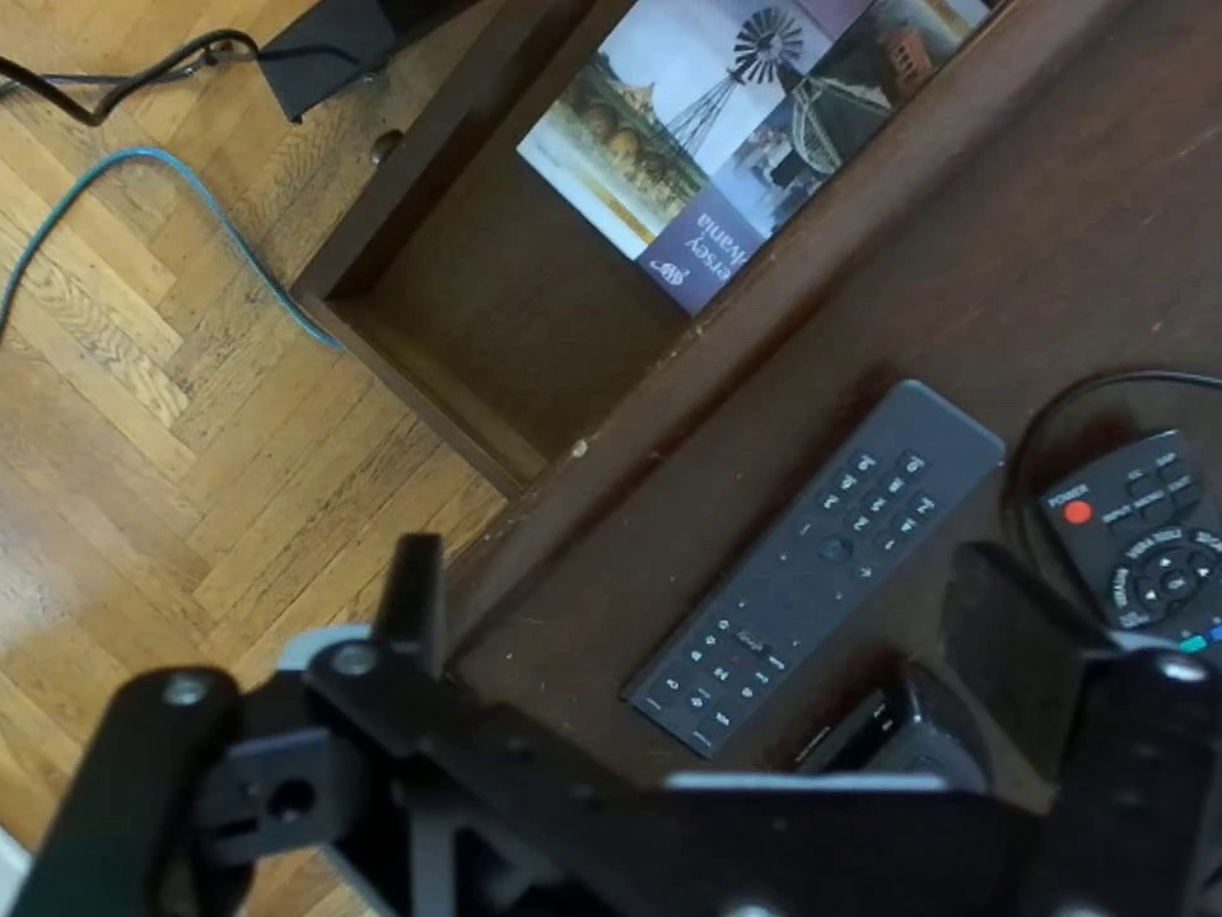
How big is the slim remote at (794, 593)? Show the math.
Physical span ≈ 16.8 cm
Endpoints: (669, 732), (959, 411)
Span in pixels = √((959 − 669)² + (732 − 411)²) = 433 px
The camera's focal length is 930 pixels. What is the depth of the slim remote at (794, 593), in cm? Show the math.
Depth = focal length × physical span / span in pixels = 930 × 16.8 / 433 = 36.1 cm
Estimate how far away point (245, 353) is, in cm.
111.2
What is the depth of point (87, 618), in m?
1.25
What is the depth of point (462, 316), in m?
0.59
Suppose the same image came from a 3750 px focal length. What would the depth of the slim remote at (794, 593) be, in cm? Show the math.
Depth = focal length × physical span / span in pixels = 3750 × 16.8 / 433 = 145.5 cm
